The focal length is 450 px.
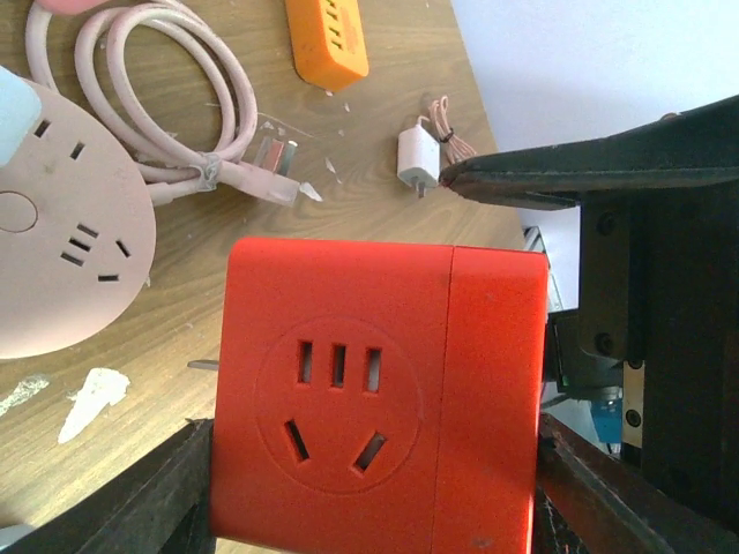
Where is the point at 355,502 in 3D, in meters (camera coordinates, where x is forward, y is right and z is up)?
(0.081, -0.002, -0.039)

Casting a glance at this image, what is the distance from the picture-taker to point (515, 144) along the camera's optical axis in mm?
682

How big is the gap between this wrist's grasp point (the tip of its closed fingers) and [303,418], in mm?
19

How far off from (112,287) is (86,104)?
3.65 inches

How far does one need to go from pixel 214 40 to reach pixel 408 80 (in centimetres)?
25.4

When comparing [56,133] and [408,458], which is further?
[56,133]

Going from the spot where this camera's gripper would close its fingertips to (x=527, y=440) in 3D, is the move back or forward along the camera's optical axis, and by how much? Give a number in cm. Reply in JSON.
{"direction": "back", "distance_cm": 1.7}

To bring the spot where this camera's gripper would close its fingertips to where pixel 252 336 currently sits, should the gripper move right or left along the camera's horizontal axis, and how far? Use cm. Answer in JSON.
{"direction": "left", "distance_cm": 2.3}

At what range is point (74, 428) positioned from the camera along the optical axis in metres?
0.18

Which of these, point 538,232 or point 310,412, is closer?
point 310,412

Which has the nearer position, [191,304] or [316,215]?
[191,304]

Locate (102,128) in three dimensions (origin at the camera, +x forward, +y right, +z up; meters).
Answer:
(0.180, -0.107, 0.062)

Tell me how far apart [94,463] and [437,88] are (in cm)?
48.3

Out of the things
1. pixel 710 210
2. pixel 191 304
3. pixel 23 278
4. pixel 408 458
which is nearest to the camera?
pixel 408 458

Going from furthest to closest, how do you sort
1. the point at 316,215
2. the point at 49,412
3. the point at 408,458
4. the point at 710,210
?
the point at 316,215, the point at 49,412, the point at 710,210, the point at 408,458

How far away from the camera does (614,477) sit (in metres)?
0.07

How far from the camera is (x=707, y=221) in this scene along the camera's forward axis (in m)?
0.12

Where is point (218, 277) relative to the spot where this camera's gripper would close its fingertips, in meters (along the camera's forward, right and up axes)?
(0.152, -0.082, 0.037)

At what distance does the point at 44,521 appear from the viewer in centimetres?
17.0

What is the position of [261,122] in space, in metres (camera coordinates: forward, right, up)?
(0.290, -0.068, 0.102)

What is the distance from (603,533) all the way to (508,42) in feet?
2.27

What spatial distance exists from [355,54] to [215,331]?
8.89 inches

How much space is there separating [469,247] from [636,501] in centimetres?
4.7

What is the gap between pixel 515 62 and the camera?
635 millimetres

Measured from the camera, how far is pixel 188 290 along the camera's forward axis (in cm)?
23.2

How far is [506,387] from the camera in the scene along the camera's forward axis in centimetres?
7.9

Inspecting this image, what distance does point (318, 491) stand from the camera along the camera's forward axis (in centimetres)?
8.2
